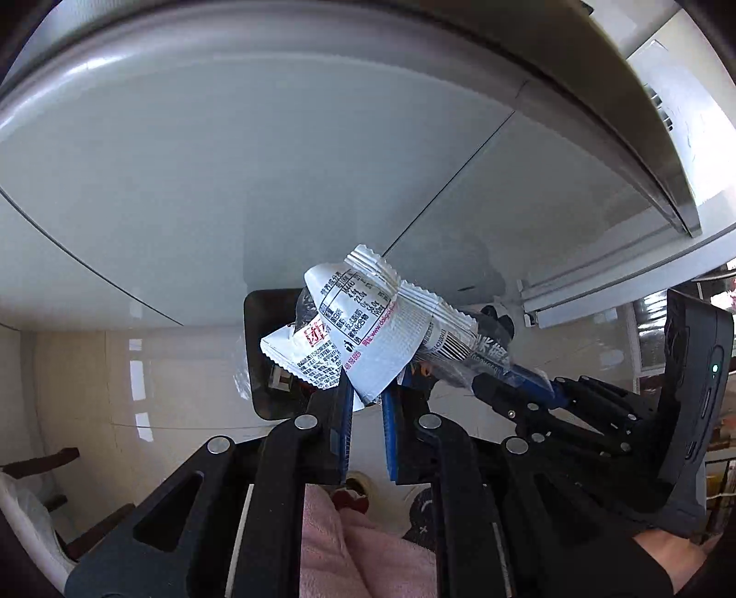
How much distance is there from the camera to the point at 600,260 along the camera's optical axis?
26.38 inches

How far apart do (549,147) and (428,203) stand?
0.120 metres

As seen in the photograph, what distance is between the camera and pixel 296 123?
0.129 meters

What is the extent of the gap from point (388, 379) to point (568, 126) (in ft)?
0.665

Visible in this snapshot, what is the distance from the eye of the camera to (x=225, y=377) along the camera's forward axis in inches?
26.37

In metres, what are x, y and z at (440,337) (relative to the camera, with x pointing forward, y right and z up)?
(0.100, 0.026, -0.015)

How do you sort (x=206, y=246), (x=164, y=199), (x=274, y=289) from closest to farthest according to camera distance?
(x=164, y=199), (x=206, y=246), (x=274, y=289)

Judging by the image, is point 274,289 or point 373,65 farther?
point 274,289

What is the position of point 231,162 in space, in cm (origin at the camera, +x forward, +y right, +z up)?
(14.7, -8.5, 8.3)

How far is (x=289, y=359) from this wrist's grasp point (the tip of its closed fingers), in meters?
0.044

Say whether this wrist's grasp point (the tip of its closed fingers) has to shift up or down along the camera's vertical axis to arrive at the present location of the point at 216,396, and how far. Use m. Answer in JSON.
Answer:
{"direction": "down", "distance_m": 0.237}

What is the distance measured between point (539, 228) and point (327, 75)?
337 millimetres

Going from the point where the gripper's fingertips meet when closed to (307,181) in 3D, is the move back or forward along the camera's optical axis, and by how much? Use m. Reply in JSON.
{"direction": "forward", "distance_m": 0.054}

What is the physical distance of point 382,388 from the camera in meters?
0.095

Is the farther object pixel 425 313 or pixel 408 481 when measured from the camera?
pixel 425 313

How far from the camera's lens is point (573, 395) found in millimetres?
143

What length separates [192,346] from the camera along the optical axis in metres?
0.658

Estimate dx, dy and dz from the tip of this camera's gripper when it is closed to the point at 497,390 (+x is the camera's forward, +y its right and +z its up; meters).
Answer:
(0.015, 0.074, -0.020)

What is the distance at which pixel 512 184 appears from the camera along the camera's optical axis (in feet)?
0.707

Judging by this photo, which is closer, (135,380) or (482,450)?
(482,450)

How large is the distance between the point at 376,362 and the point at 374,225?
19.9 centimetres

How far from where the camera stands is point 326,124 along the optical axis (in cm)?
13.4

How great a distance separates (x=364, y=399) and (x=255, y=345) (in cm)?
32.9

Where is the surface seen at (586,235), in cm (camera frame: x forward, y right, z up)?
(37.7, 37.7, 10.5)

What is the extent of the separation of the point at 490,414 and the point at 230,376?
2.825 ft

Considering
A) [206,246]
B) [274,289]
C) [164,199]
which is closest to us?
[164,199]

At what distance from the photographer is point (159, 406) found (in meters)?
0.584
